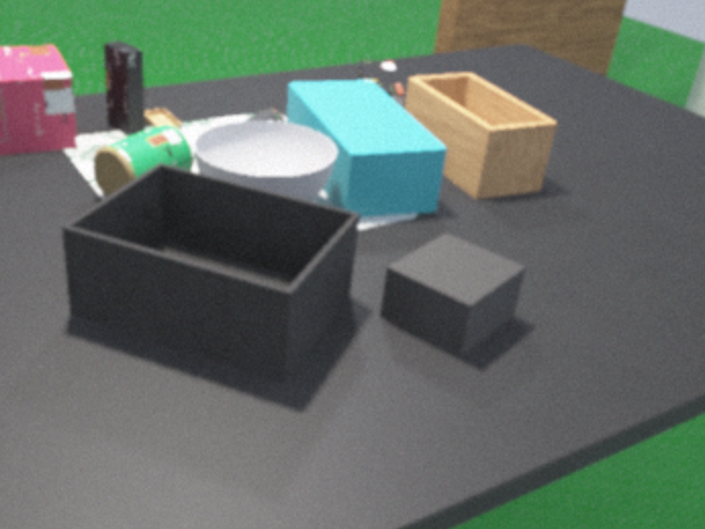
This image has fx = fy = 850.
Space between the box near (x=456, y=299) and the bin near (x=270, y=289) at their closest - 41 mm
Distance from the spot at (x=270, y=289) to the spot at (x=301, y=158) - 406 mm
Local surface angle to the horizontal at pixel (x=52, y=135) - 90 degrees
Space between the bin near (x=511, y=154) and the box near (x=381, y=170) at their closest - 51 mm
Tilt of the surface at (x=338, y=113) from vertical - 90 degrees
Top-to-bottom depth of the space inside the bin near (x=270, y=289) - 91 mm
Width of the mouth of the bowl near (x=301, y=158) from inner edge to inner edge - 168 mm
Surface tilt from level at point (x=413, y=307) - 90 degrees
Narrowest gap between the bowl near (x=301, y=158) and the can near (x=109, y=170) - 24 mm
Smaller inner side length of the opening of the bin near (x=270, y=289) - 163 mm
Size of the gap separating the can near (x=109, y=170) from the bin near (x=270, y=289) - 74 mm
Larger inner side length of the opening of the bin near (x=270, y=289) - 221 mm
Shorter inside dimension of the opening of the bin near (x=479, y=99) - 89 mm
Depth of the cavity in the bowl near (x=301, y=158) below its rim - 81 mm
